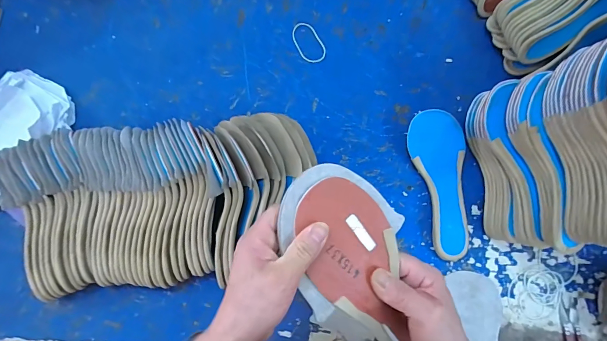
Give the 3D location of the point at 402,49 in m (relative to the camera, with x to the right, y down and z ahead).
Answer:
(0.178, -0.216, 0.581)

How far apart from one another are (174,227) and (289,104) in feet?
0.892

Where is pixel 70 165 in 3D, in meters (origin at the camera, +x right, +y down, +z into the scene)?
(-0.328, -0.007, 0.463)

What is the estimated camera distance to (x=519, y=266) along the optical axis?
0.505 metres

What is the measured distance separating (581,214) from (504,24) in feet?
1.051

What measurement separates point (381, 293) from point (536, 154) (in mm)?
315

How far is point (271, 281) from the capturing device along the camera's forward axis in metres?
0.248

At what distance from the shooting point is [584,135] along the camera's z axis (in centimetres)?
38.1

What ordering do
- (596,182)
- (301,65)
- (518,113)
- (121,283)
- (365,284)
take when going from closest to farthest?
(365,284) → (596,182) → (518,113) → (121,283) → (301,65)

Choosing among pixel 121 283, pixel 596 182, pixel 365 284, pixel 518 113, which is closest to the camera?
pixel 365 284

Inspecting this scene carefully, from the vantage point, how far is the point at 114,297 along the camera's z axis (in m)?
0.512

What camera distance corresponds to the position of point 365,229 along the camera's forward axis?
28.9cm

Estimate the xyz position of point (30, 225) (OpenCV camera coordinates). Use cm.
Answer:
(-39.0, 7.8, 47.1)

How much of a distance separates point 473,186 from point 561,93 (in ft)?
0.611

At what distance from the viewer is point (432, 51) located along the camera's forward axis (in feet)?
1.909

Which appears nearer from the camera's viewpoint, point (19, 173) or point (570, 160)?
point (570, 160)

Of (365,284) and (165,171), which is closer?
(365,284)

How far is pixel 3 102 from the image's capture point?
56.3 centimetres

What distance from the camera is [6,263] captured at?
53.4 cm

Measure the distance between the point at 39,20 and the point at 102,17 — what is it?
119 mm

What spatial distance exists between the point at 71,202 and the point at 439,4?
0.692 metres

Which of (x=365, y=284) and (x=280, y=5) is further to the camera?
(x=280, y=5)

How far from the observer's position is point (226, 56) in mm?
594
